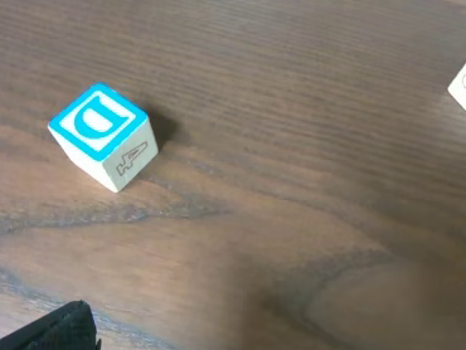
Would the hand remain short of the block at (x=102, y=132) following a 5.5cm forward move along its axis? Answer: Yes.
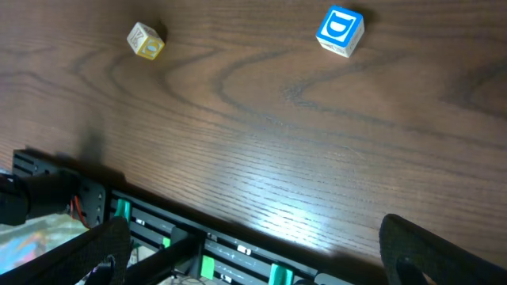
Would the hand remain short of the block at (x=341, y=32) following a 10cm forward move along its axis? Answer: Yes.
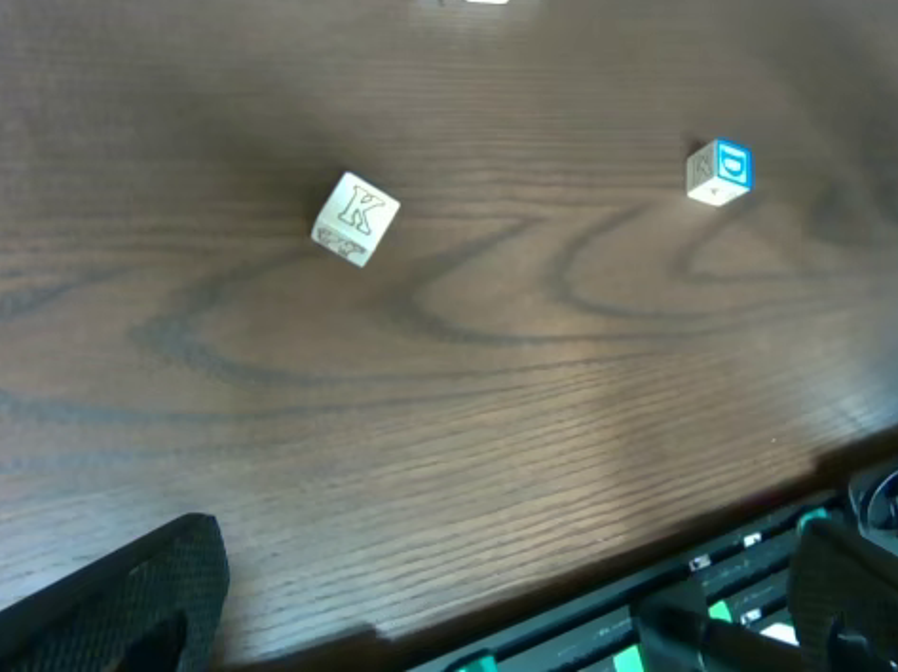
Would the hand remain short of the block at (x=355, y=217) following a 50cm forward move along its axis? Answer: No.
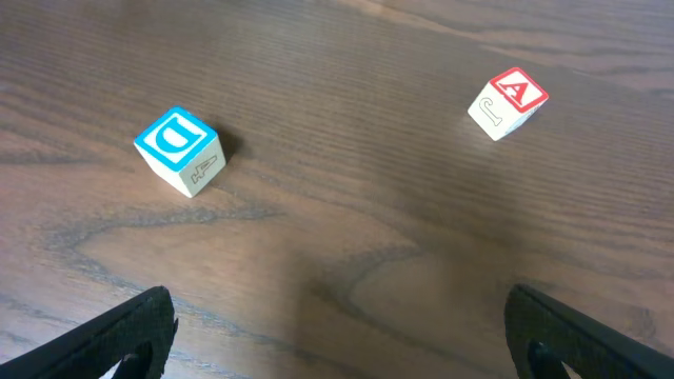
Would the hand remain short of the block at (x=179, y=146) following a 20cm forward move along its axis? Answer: No.
